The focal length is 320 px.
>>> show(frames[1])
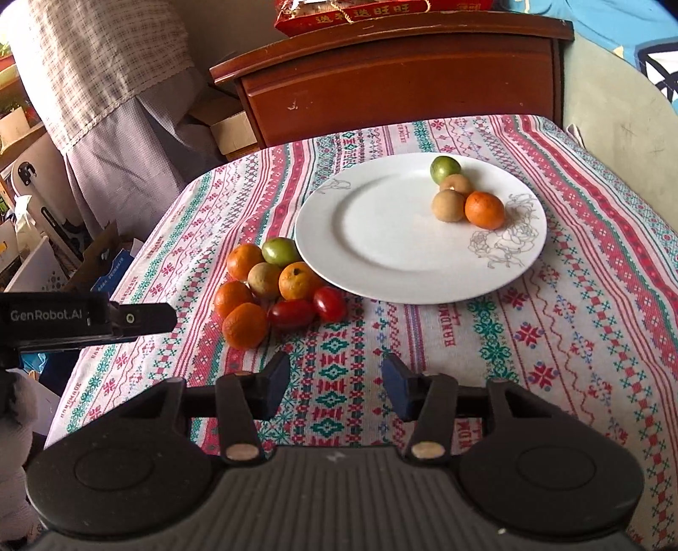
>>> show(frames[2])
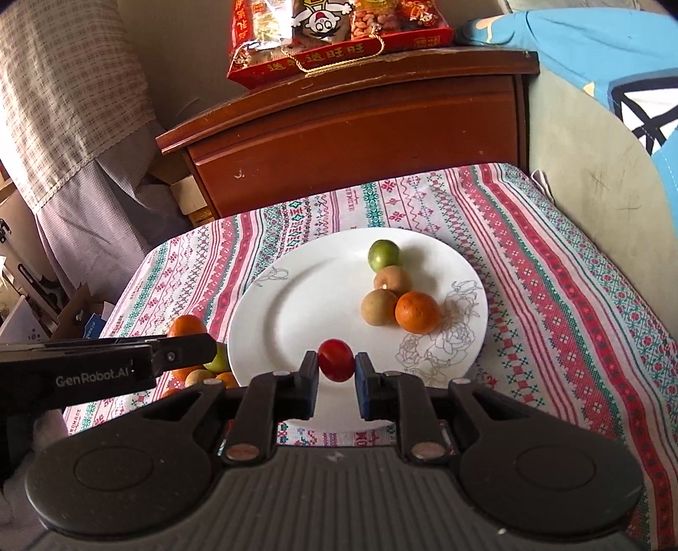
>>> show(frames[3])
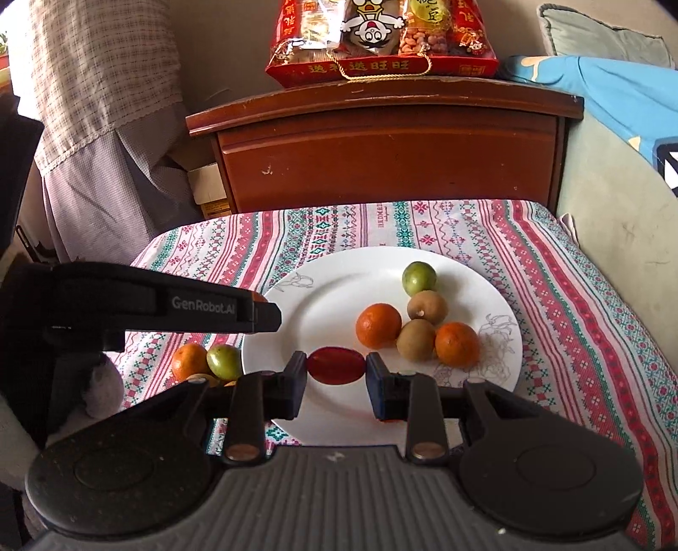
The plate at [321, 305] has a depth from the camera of two hundred sixty-two millimetres.
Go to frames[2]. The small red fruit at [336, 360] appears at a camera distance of one hundred thirty-seven millimetres.
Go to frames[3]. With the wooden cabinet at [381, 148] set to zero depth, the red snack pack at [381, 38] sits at fifty-three millimetres.
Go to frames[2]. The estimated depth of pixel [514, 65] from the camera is two hundred fifty millimetres.
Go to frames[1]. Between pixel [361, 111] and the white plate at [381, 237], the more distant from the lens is pixel [361, 111].
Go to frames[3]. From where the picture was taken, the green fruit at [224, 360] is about two hundred ten millimetres away.
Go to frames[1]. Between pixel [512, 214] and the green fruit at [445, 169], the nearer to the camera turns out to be pixel [512, 214].
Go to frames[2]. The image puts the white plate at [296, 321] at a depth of two hundred fifty-eight millimetres.
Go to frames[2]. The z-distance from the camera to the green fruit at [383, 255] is two hundred fifty-six millimetres.
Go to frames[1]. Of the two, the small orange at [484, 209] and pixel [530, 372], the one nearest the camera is pixel [530, 372].
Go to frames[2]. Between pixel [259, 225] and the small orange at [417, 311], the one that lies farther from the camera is pixel [259, 225].
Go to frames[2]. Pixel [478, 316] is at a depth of two hundred four millimetres.
